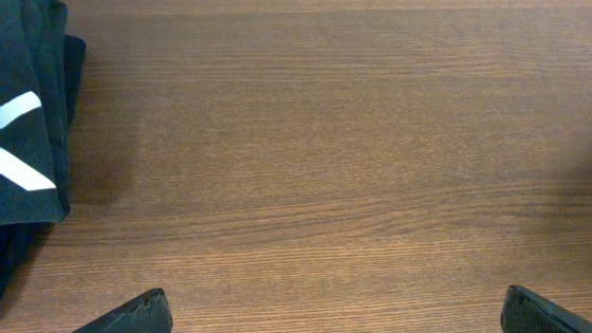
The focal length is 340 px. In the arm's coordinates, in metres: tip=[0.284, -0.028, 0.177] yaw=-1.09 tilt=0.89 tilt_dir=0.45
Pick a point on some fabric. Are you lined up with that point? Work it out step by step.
Fabric: at (40, 53)
Where the gripper would land, going straight down: (328, 330)
Gap right in the image: about -0.249 m
Gap up in the image: about 0.211 m
Image right, in the arm's axes = (cos(yaw), sin(yaw)) = (cos(-1.09), sin(-1.09)) = (0.462, -0.887)
Image up, in the arm's axes = (-sin(yaw), cos(yaw)) = (0.887, 0.462)
Move = gap right * image right + gap up * image up = -0.249 * (0.462, -0.887) + 0.211 * (0.887, 0.462) = (0.072, 0.318) m
Goal = tip + move = (0.284, -0.028) + (0.072, 0.318) = (0.356, 0.290) m
Distance to move = sqrt(0.072^2 + 0.318^2) = 0.326 m
Lined up (within 0.02 m)? 0.326 >= 0.02, so no
